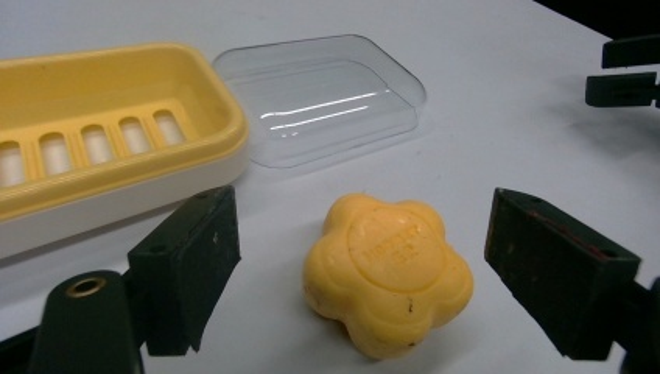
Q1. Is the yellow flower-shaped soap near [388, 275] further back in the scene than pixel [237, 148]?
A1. no

